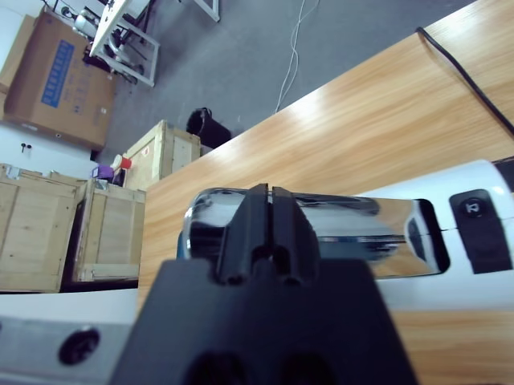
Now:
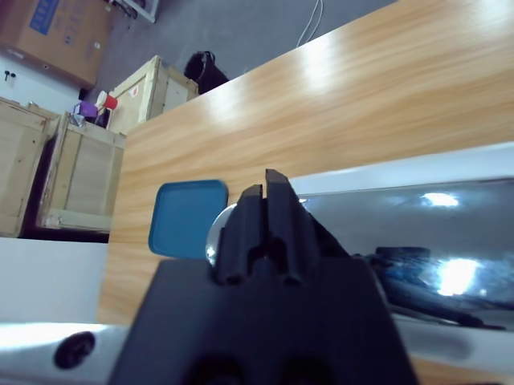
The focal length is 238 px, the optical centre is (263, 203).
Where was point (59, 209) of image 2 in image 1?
[91, 263]
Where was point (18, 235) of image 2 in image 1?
[59, 290]
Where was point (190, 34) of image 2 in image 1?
[187, 93]
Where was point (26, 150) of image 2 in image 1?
[61, 216]
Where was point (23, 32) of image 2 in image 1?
[36, 107]
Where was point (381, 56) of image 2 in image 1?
[335, 118]
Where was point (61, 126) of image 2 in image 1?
[89, 191]
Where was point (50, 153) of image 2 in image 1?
[81, 216]
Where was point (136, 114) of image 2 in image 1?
[150, 171]
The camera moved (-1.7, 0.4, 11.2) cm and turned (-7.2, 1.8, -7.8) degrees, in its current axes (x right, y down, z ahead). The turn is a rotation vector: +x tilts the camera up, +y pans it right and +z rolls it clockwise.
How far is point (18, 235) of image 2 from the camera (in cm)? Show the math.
Same point in image 1: (59, 290)
Lens distortion: too large to triangulate
Estimated depth: about 71.4 cm
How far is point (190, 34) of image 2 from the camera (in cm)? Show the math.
Same point in image 1: (187, 93)
Lens distortion: small
With the camera's turn undone = (187, 93) rotated by (7.2, -1.8, 7.8) degrees = (192, 42)
Shift in y = 42 - 34 = 8 px, too small to triangulate
Estimated depth: about 218.5 cm
